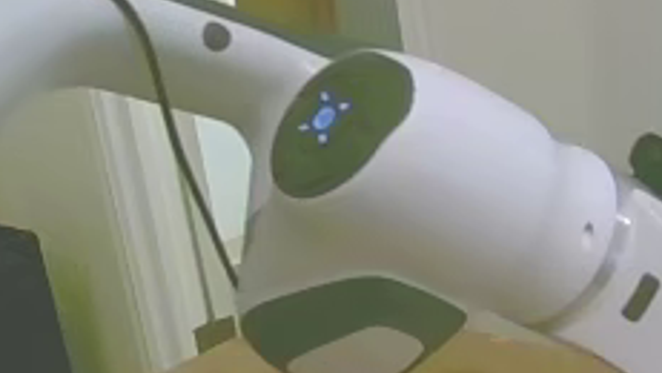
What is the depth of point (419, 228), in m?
0.444
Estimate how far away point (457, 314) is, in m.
0.490
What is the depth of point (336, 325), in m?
0.477
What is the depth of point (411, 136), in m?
0.429
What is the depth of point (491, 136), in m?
0.449
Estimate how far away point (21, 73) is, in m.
0.439
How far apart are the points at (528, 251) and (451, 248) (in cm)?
3.5
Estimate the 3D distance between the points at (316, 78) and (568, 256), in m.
0.131
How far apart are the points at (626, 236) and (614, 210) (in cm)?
1.3
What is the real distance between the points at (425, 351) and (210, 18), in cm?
18.6
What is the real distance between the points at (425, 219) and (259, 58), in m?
0.149
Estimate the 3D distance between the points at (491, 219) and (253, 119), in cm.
16.9
